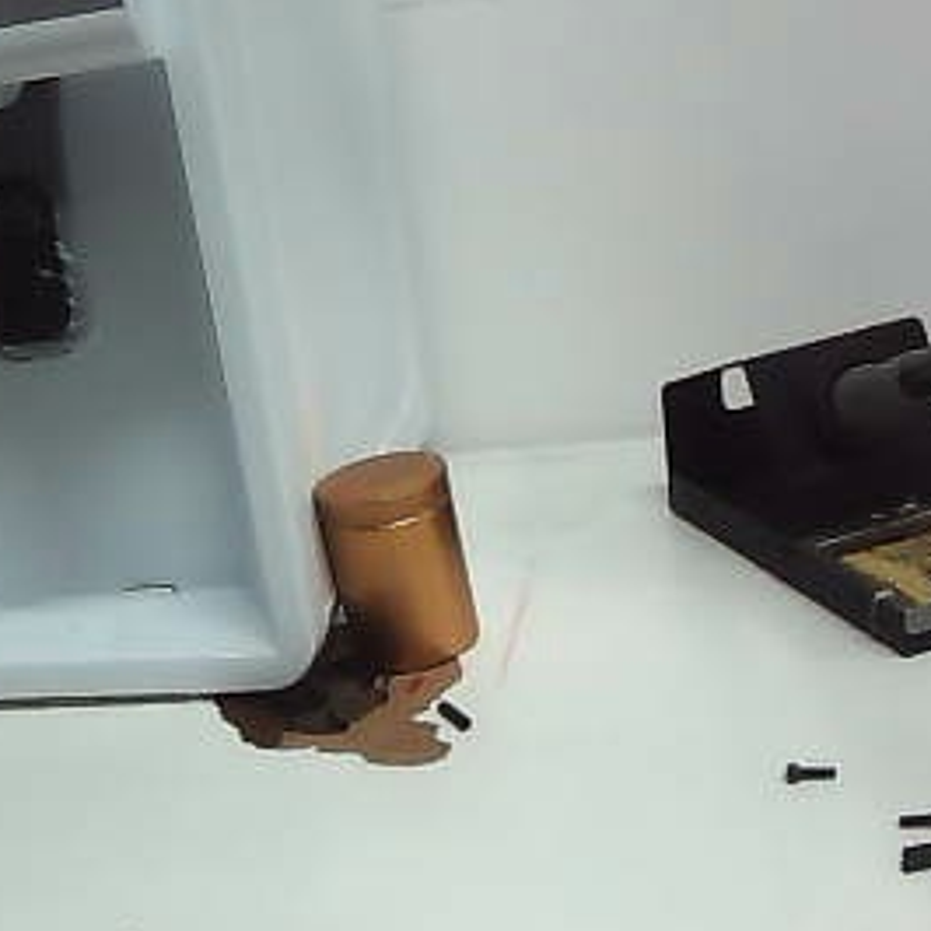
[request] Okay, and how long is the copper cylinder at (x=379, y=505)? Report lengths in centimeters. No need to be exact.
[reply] Around 8 cm
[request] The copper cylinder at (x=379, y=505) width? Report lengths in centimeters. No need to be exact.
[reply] Around 5 cm
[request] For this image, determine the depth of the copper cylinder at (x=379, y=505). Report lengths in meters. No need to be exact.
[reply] Around 0.54 m
